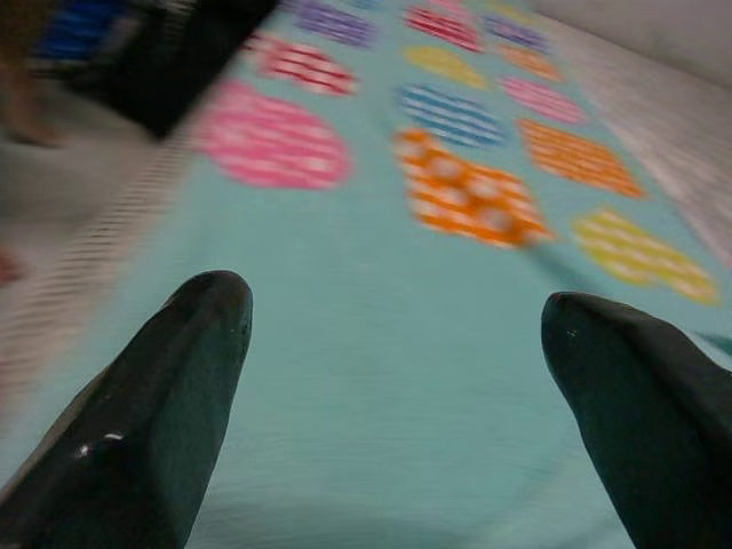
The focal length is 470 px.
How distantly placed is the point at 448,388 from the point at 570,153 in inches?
16.44

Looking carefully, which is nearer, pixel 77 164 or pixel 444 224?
pixel 444 224

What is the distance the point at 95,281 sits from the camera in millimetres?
227

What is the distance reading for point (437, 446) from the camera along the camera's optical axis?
0.206 metres

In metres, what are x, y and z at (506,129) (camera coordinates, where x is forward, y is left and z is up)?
(0.534, -0.156, 0.165)

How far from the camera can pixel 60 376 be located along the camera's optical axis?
0.579ft

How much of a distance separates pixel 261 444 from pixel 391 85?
0.444m

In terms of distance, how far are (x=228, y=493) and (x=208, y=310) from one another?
12.0 centimetres

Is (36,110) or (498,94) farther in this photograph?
(36,110)

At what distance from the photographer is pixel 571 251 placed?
372 mm

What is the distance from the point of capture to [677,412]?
0.061 metres

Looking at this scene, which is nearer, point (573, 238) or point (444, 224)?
point (444, 224)

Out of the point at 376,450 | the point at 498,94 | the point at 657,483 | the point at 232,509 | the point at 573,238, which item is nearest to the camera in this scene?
the point at 657,483

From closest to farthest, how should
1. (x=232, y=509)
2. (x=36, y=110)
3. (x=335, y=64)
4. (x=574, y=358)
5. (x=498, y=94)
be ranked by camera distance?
(x=574, y=358) < (x=232, y=509) < (x=335, y=64) < (x=498, y=94) < (x=36, y=110)

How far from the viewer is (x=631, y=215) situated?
0.464m

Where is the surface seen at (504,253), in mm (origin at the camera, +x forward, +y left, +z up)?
(335, -97, 14)

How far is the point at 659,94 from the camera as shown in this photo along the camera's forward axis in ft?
3.136

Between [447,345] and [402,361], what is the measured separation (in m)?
0.032

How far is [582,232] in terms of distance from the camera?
401 millimetres

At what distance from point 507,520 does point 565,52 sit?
101.0cm

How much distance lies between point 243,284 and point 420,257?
21.2 cm

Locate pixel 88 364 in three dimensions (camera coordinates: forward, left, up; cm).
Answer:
(18.2, 11.0, -3.6)

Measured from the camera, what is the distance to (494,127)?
1.738 feet
